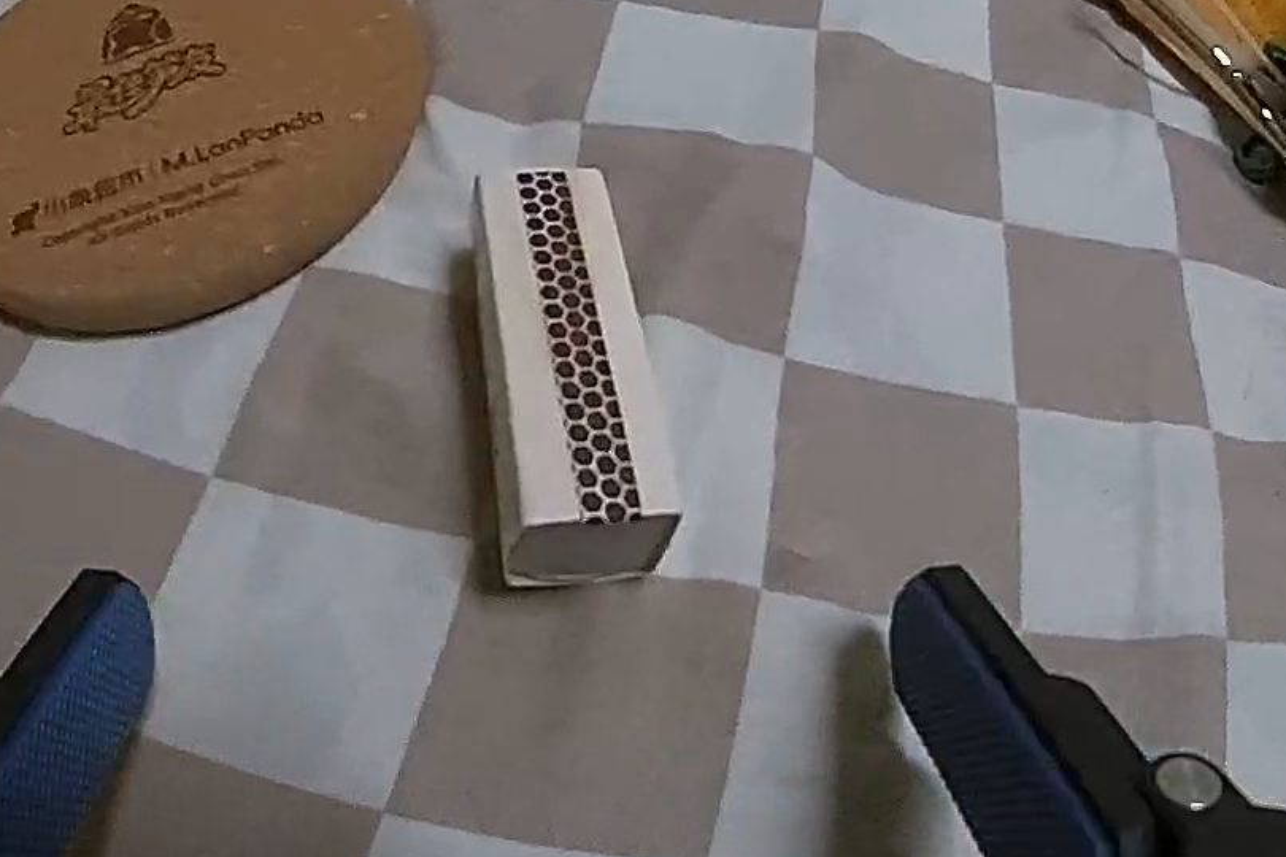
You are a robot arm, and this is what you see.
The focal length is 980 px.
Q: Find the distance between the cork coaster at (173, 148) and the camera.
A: roughly 15.4cm
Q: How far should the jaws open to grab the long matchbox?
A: roughly 2.0cm
